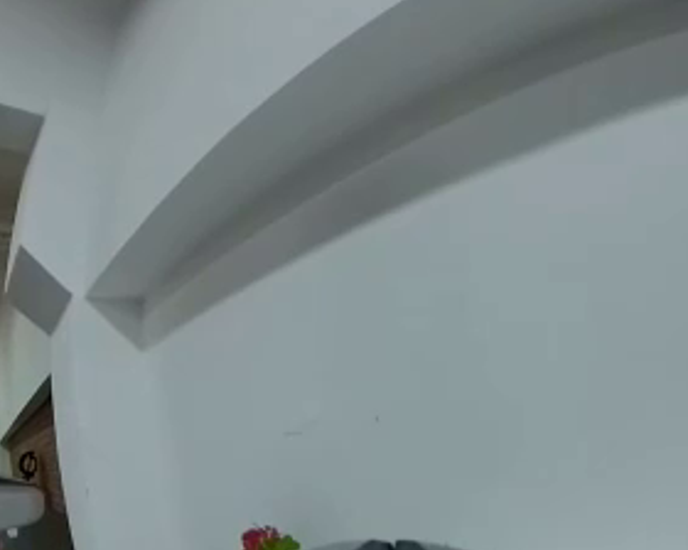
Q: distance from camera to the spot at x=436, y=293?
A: It's 47.7 centimeters away.
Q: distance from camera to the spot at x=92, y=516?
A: It's 71.7 centimeters away.
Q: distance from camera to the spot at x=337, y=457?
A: It's 51.9 centimeters away.
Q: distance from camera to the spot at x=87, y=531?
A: It's 74.3 centimeters away.
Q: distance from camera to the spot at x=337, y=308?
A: It's 57.6 centimeters away.
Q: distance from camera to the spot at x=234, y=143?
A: It's 58.1 centimeters away.
